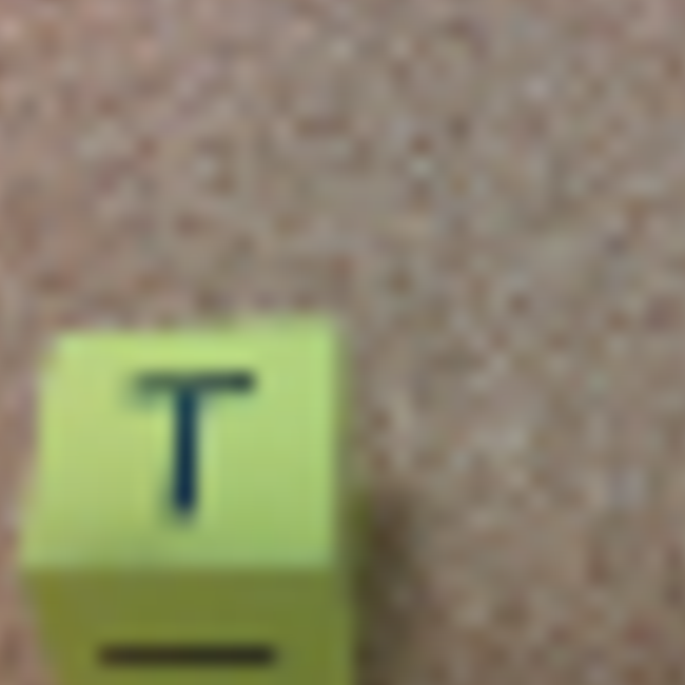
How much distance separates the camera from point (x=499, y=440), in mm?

Close to 269 mm.

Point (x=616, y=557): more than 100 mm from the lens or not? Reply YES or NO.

YES

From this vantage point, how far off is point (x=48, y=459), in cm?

23.0 cm.

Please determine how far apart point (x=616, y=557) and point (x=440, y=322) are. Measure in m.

Roughly 0.045 m in a straight line.

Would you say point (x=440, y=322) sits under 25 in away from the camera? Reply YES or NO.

YES

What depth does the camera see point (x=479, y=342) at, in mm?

About 280 mm from the camera.

